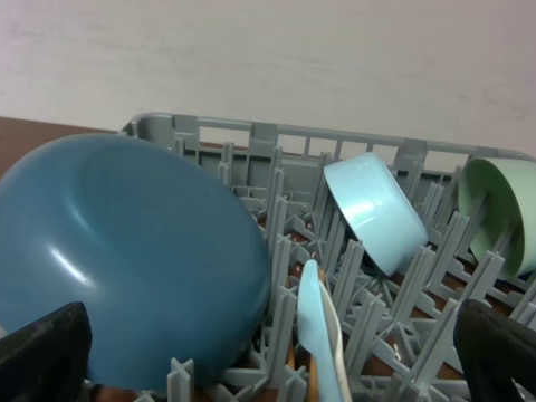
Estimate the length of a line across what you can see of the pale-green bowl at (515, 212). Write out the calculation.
Physical span ~ 10.0 cm
Opposite edges: (499, 158), (531, 270)
Span in the image = sqrt((531 - 499)**2 + (270 - 158)**2) = 116 px
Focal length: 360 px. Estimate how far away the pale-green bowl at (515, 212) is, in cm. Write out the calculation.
Distance = focal length * physical span / span in the image = 360 * 10.0 / 116 = 31.0 cm
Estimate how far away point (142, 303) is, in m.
0.182
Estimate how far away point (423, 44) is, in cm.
53.5
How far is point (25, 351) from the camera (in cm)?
6.9
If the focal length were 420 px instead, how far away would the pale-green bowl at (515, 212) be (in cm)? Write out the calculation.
Distance = focal length * physical span / span in the image = 420 * 10.0 / 116 = 36.2 cm
